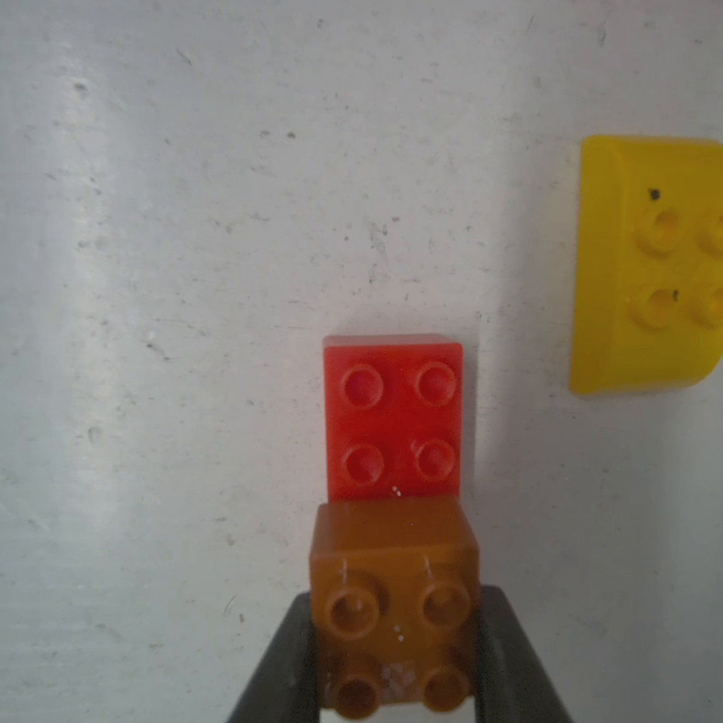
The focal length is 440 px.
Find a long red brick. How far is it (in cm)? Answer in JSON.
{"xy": [395, 417], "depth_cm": 9.6}
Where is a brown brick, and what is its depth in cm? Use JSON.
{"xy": [395, 602], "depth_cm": 8.1}
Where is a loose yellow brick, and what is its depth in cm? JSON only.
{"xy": [657, 266], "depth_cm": 10.5}
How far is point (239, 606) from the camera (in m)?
0.124
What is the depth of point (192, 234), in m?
0.108
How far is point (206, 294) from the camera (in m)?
0.111
